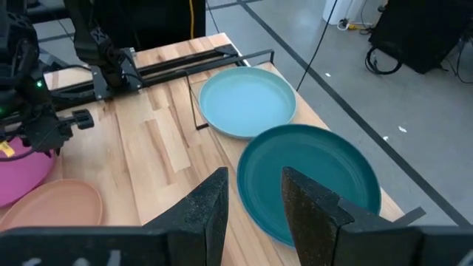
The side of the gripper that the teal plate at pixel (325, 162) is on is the right.
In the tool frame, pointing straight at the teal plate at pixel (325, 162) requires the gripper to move down.
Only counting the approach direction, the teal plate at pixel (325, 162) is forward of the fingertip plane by 0.235 meters.
